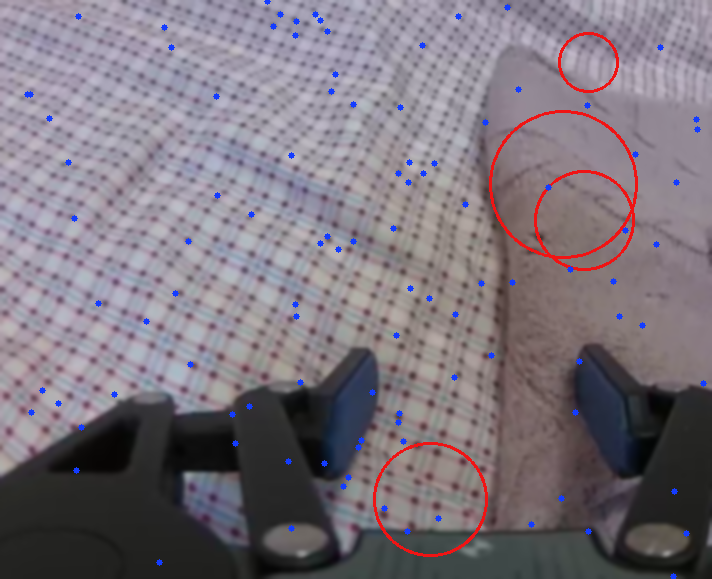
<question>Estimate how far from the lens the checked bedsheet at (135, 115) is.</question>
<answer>20.3 centimeters</answer>
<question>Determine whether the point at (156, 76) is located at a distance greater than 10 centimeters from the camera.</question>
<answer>yep</answer>
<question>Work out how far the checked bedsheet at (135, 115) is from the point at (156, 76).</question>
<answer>2.2 centimeters</answer>
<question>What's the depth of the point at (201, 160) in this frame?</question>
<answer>19.6 centimeters</answer>
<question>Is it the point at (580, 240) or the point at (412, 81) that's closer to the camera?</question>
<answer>the point at (580, 240)</answer>
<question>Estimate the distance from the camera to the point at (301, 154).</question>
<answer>20.3 centimeters</answer>
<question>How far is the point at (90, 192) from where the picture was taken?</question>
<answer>18.1 centimeters</answer>
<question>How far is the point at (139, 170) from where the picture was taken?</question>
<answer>18.9 centimeters</answer>
